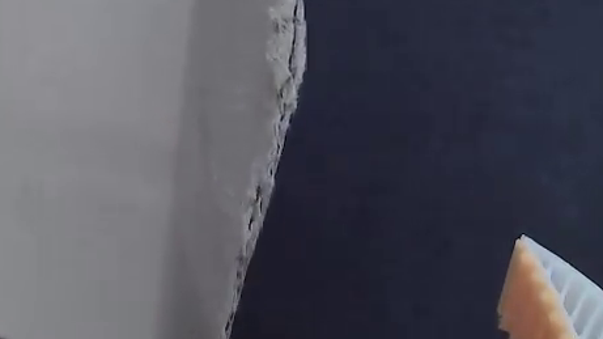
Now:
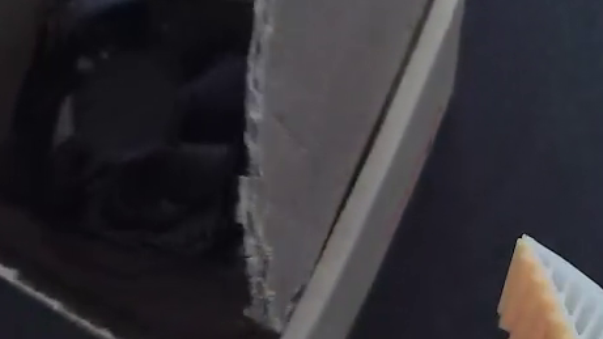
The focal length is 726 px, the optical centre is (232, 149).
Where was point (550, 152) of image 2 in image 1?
out of view
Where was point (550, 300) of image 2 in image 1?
on the gripper
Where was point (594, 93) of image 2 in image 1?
out of view
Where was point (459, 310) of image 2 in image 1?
out of view
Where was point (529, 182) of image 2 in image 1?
out of view
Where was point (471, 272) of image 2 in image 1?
out of view
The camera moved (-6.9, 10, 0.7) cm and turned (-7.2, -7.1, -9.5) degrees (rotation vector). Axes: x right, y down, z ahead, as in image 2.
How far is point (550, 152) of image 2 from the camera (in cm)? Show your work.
In image 1: out of view, so can't triangulate
Depth by eye ≈ 25.4 cm
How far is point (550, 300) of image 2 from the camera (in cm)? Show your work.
In image 1: it moves with the camera, so can't triangulate
Depth by eye ≈ 10.7 cm
